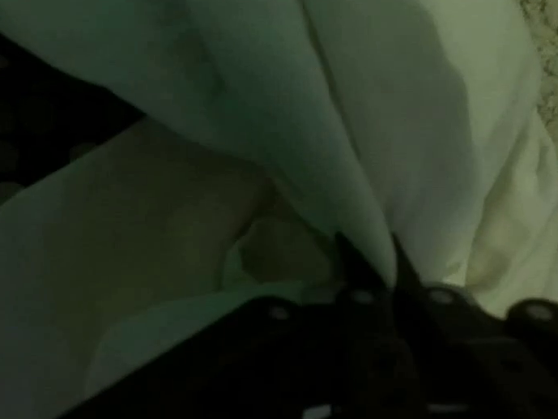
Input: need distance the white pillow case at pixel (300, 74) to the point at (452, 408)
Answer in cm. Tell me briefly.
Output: They're about 8.1 cm apart.
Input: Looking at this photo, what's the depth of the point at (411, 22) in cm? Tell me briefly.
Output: Close to 16.0 cm.
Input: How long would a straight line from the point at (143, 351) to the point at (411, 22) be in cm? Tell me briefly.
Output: ~11.6 cm
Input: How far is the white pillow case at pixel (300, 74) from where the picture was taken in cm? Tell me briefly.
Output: The white pillow case at pixel (300, 74) sits about 14.2 cm away.
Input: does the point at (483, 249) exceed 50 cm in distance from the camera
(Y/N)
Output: N
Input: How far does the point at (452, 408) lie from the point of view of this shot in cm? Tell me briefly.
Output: Close to 9.9 cm.
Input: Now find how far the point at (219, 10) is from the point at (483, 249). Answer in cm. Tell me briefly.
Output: Approximately 12.6 cm.
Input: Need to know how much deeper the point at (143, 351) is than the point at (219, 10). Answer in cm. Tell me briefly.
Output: 2.2 cm.
